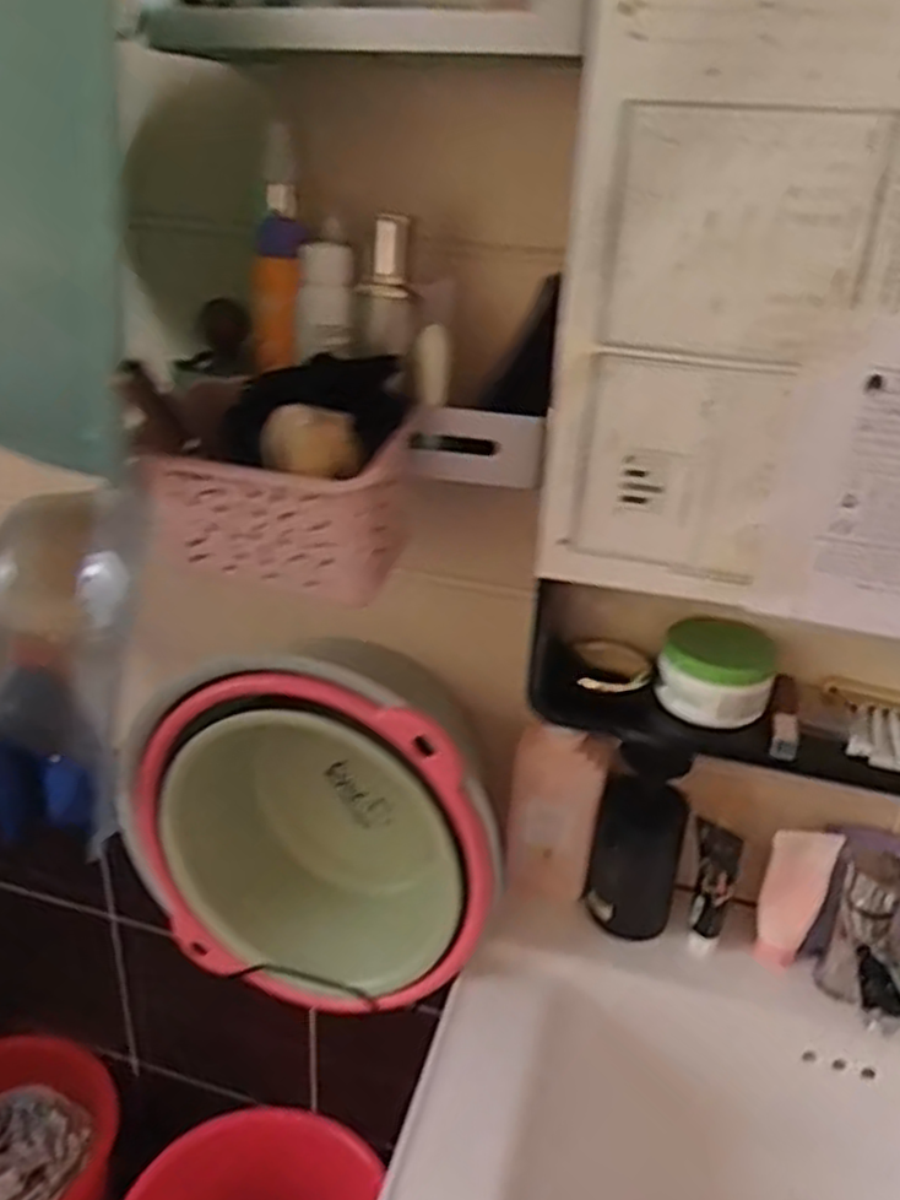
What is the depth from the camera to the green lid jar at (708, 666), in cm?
76.7
